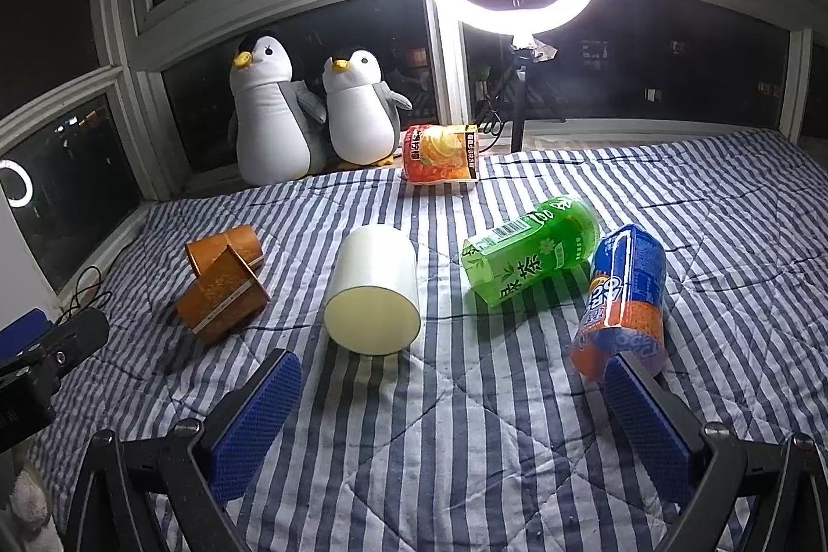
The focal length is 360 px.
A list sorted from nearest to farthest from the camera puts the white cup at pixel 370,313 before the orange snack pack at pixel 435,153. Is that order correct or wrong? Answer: Correct.
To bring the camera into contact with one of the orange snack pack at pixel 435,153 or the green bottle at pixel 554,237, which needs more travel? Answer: The orange snack pack.
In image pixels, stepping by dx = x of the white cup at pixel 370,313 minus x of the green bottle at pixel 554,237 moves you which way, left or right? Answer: Left.
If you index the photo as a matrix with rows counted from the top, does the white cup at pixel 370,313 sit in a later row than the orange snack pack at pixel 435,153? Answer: Yes.
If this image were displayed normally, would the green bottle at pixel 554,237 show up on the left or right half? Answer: Right.
